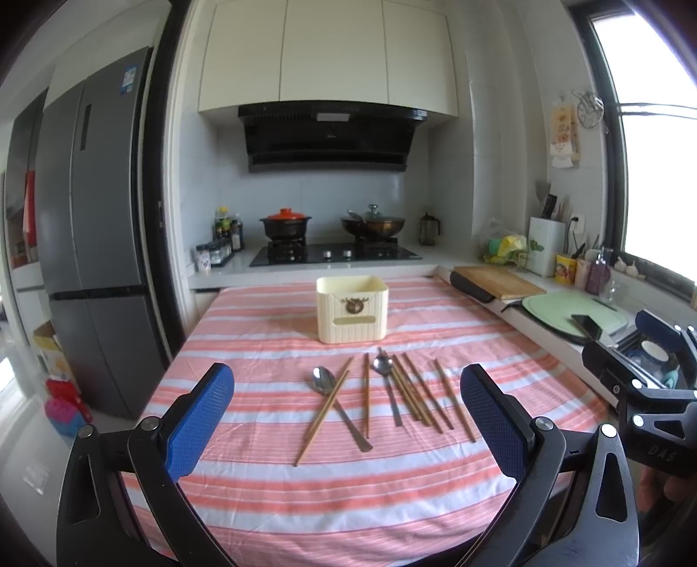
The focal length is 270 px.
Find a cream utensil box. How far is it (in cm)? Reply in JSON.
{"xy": [352, 304], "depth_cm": 59.0}
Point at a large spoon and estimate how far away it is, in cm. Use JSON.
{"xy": [323, 377], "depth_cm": 47.3}
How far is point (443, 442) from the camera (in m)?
0.33
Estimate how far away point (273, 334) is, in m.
0.65
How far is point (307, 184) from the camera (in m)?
1.45
